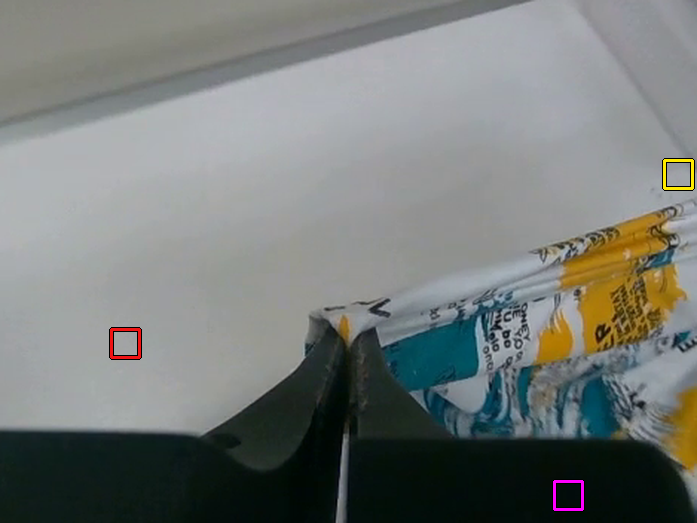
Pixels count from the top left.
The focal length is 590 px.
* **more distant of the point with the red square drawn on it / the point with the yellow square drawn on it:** The point with the yellow square drawn on it.
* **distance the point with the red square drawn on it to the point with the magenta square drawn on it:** 456 millimeters.
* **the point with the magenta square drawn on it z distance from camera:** 31 millimeters.
